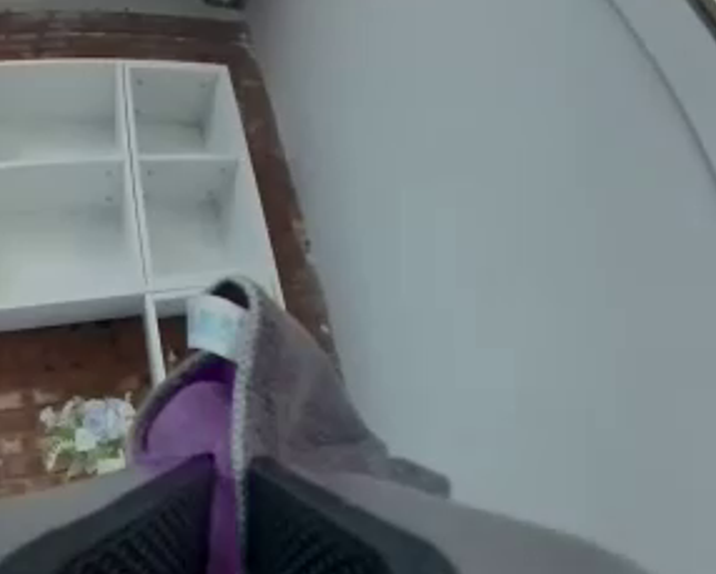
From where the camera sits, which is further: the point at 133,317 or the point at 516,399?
the point at 133,317

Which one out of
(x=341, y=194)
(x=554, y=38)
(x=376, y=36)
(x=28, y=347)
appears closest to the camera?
(x=554, y=38)

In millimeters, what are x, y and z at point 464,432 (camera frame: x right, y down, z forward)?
(249, 325, 861)

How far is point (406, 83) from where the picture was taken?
0.861 metres

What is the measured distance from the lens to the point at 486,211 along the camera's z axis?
2.514 feet

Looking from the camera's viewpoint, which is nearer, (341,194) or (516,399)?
(516,399)

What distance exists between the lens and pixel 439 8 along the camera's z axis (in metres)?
0.748

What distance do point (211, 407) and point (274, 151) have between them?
137.9 cm

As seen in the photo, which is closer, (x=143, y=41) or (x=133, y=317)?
(x=133, y=317)

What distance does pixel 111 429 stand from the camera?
0.622 metres

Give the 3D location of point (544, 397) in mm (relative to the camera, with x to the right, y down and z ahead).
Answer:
(354, 202, 708)

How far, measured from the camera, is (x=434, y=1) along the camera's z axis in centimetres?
75.1

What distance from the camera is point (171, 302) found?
2.405 ft

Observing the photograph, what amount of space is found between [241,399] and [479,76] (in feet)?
2.676

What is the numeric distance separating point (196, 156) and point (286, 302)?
559 millimetres

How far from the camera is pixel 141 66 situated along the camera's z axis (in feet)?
2.587

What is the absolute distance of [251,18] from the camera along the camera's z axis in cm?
140.7

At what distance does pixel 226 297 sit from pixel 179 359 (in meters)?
0.972

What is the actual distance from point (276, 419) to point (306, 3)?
4.617 feet

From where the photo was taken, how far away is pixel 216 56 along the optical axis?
1.319 m

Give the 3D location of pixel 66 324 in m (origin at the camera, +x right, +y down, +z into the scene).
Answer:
(-0.751, 0.110, 0.790)

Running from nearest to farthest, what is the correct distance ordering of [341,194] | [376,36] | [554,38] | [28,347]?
[554,38] < [28,347] < [376,36] < [341,194]

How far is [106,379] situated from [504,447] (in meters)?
0.959
